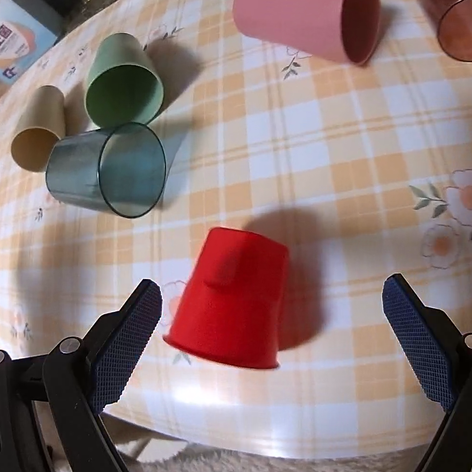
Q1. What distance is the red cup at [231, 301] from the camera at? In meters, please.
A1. That's 0.134 m.

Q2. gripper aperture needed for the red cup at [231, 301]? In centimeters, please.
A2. I'd put it at 5.1 cm.

